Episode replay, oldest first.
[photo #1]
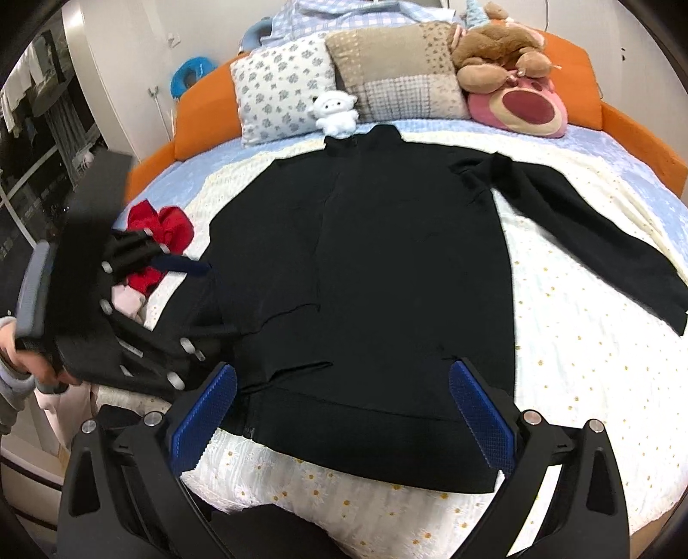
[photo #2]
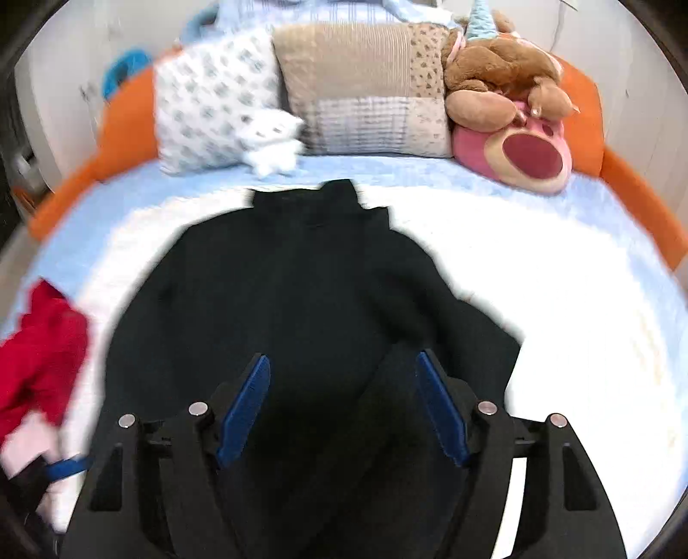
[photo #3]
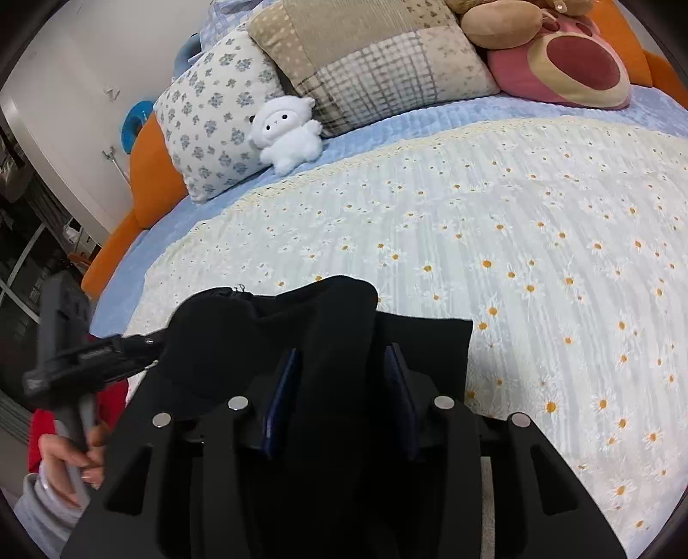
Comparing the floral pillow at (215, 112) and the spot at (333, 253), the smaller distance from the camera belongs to the spot at (333, 253).
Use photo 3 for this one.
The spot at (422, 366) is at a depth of 120 millimeters.
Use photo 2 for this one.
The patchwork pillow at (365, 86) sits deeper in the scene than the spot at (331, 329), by 170 millimeters.
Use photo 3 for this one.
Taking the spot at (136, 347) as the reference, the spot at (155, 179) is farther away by 568 millimeters.
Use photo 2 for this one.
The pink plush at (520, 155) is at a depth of 416 millimeters.
